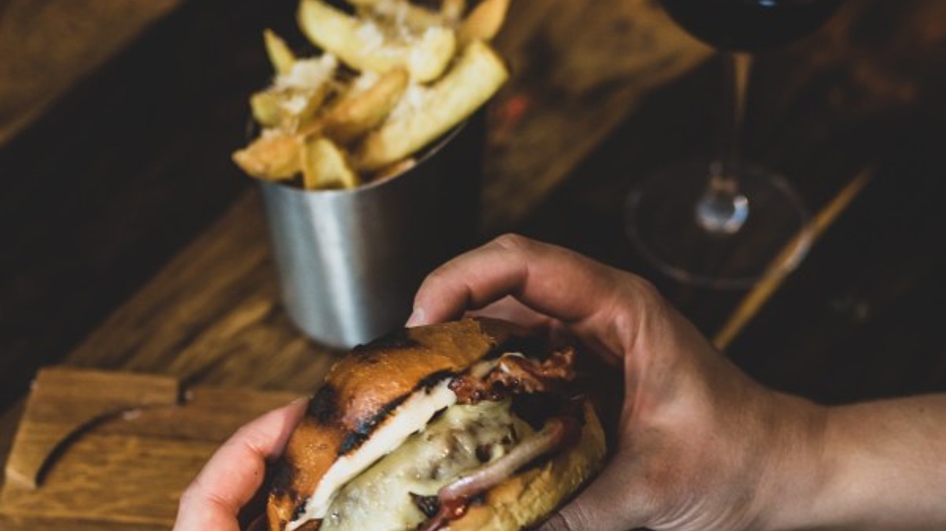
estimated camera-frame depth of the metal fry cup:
31.1 inches
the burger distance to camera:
25.5 inches
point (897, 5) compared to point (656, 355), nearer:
point (656, 355)
